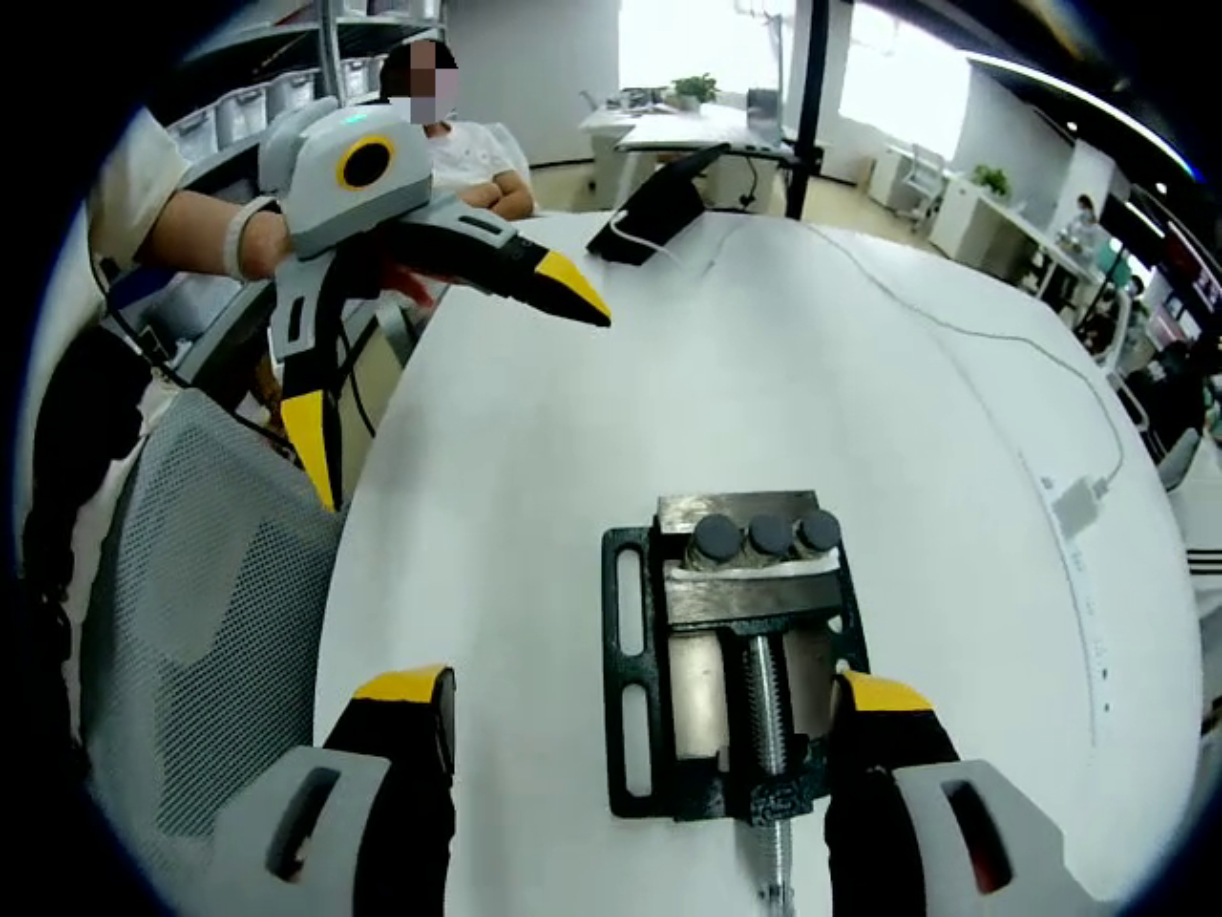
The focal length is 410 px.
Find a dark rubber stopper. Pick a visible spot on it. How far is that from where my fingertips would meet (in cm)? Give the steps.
Where the fingertips would meet: at (644, 670), depth ≈ 12.5 cm
Dark rubber stopper: at (718, 539), depth ≈ 15.2 cm
Forward = object depth - fingertip depth = 15.2 - 12.5 = 2.7 cm
Right of the fingertips ≈ 2.9 cm
Down from the fingertips ≈ -4.1 cm
Straight-line distance = √(forward² + right² + down²) = √(2.7² + 2.9² + (-4.1)²) = 5.7 cm
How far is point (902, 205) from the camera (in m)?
2.534
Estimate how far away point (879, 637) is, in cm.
18.6
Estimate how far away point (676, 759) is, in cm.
14.1
